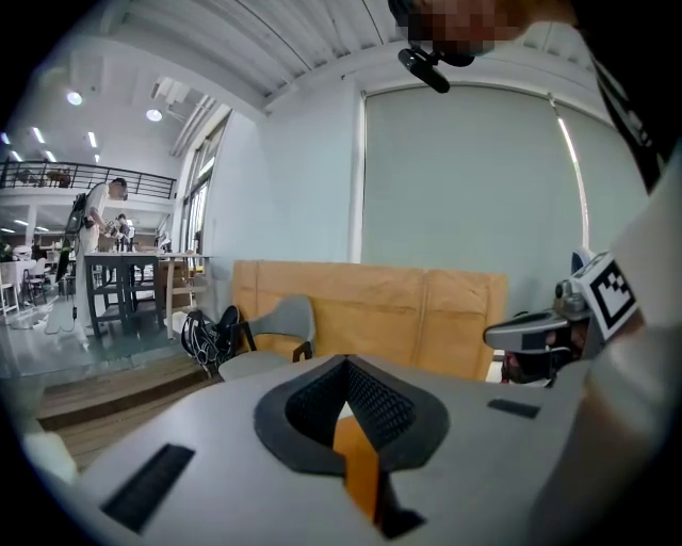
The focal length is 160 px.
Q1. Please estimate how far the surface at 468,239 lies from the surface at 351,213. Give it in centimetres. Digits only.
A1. 73.7

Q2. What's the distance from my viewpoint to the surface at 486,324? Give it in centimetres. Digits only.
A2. 61.2

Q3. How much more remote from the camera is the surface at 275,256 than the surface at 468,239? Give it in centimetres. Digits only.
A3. 42.5

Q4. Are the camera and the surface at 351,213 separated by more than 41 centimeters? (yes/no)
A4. Yes.

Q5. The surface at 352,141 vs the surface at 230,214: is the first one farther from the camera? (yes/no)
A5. No.

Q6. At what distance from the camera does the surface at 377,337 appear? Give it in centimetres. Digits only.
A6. 84.4

